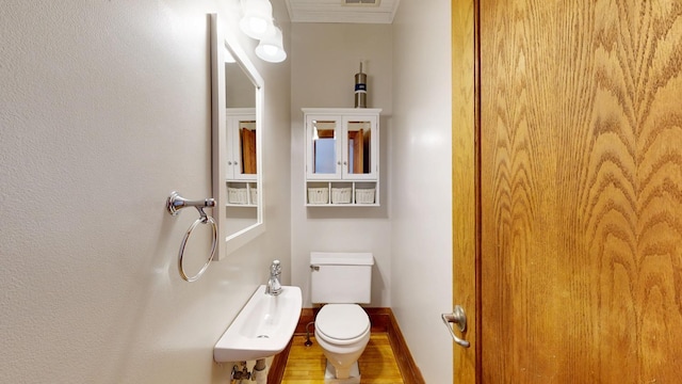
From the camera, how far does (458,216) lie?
0.72 m

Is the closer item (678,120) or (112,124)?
(678,120)

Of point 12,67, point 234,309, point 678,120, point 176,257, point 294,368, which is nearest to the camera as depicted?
point 678,120

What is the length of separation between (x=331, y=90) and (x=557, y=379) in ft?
7.29

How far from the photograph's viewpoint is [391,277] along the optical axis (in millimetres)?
2213

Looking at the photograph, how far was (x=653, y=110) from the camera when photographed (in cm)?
30

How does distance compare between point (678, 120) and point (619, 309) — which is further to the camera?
point (619, 309)

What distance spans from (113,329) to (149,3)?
67 cm

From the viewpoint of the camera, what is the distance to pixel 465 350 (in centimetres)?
68

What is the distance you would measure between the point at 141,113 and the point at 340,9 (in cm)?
210

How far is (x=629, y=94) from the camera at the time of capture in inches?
12.8

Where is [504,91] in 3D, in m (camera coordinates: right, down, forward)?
(0.34, -0.21, 0.55)

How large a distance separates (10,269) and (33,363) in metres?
0.14

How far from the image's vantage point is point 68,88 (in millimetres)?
405

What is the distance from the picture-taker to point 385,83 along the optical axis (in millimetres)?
2256

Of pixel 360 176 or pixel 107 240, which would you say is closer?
pixel 107 240

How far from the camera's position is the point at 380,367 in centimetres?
181

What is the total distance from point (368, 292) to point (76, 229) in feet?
6.17

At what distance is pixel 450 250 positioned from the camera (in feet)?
3.43

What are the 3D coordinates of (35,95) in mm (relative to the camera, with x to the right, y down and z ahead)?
(-426, -134, 364)

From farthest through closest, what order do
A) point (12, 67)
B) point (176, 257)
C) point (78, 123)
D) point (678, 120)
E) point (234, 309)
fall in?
point (234, 309) → point (176, 257) → point (78, 123) → point (12, 67) → point (678, 120)

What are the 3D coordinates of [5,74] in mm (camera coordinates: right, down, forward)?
(-425, -149, 331)

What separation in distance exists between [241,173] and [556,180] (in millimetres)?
1072
